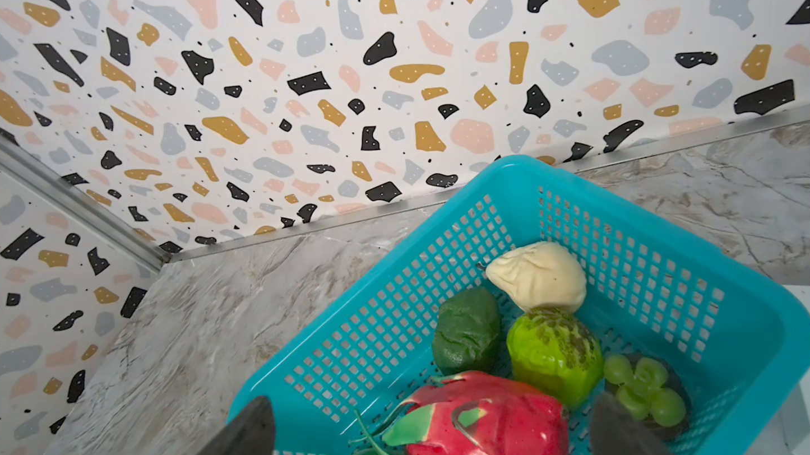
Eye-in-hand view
**Compute the left/right, up/down and forward/back components of the move to the dragon fruit at 490,436, in the hand frame. Report lengths in centimeters. Reply in plain English.**
Move 3.7 centimetres to the right, 13.7 centimetres down and 8.2 centimetres forward.

